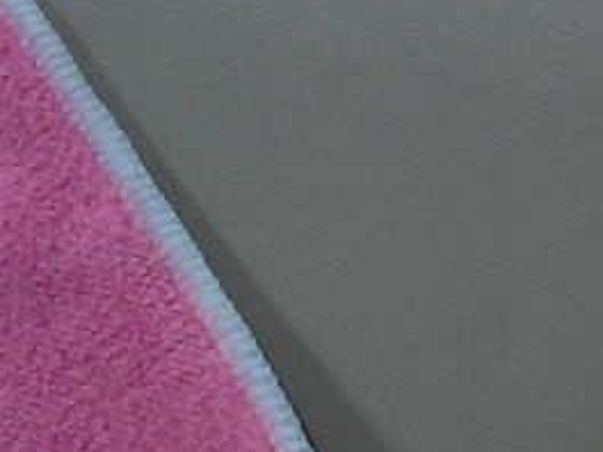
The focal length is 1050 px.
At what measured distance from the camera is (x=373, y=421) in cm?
18.3

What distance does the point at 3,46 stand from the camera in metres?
0.211

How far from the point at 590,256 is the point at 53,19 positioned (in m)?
0.110

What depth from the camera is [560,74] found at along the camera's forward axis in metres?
0.177

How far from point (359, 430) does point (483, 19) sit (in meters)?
0.074

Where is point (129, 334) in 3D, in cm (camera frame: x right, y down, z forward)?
(-3.2, 2.0, 19.8)

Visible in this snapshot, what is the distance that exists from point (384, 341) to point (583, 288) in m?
0.035

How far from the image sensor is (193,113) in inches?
7.79

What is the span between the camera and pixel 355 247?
18.6cm

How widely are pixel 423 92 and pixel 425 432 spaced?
5.9 centimetres

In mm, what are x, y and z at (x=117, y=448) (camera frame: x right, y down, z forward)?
(-34, 42, 197)

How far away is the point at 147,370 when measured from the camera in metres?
0.196

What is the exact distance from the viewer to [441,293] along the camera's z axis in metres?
0.181

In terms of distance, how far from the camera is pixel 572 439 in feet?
0.564

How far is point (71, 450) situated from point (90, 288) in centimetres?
3.1

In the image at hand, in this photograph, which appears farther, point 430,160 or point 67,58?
point 67,58

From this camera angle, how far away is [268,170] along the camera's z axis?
0.192m

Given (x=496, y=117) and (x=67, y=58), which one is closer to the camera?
(x=496, y=117)

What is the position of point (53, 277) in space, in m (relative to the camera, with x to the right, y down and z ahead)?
(-0.047, 0.010, 0.204)

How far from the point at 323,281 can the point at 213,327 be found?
22mm
